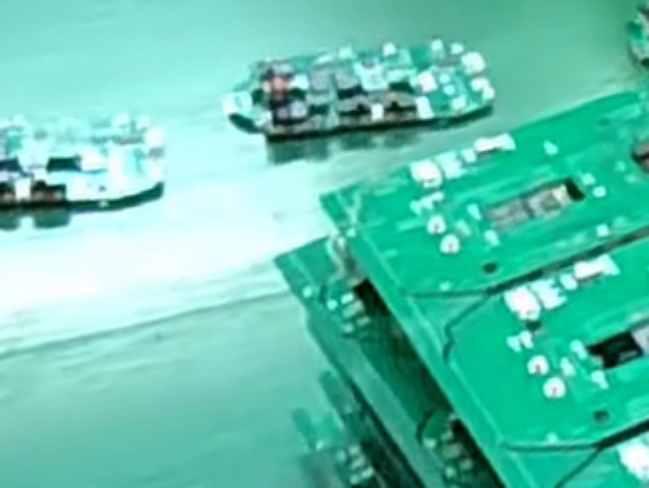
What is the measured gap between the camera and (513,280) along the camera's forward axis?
0.343 m

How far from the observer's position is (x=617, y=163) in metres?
0.367

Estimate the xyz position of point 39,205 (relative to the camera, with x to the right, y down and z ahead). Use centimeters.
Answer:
(-9.7, -1.3, 51.1)

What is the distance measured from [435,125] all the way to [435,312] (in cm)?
22.2

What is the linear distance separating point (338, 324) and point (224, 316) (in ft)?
0.380

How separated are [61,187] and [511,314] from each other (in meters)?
0.221

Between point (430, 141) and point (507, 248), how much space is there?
0.661 feet

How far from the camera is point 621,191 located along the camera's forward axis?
0.361 m

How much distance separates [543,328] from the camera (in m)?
0.332

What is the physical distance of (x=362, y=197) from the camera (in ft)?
1.187

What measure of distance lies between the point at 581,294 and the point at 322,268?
6.9 centimetres

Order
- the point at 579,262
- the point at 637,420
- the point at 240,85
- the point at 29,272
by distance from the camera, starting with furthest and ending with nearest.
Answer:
the point at 240,85 → the point at 29,272 → the point at 579,262 → the point at 637,420

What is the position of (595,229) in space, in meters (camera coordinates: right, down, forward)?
(0.065, -0.003, 0.353)

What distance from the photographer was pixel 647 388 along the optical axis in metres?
0.319

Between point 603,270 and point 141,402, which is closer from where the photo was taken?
point 603,270

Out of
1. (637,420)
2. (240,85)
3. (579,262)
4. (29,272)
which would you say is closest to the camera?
(637,420)

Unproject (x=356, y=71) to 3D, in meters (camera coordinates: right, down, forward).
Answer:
(0.012, -0.065, 0.559)

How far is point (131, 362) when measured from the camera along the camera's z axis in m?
0.460

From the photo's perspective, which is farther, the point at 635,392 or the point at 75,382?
the point at 75,382

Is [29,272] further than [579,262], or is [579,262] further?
[29,272]

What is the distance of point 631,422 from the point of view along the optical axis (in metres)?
0.314

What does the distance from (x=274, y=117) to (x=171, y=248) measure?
67mm

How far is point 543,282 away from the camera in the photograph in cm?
34.2
